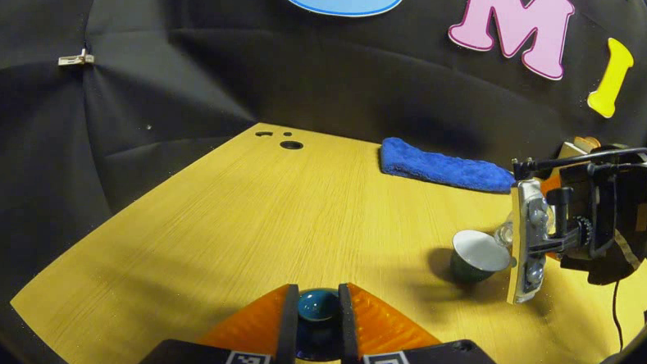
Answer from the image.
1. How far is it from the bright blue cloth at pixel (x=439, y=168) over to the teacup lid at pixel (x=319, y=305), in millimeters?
551
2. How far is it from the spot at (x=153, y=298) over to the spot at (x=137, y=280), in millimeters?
32
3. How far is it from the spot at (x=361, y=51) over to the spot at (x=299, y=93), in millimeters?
202
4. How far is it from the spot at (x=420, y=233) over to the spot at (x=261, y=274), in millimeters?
233
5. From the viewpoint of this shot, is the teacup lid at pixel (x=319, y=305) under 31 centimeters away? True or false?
true
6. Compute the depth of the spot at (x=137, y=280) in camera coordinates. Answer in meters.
0.203
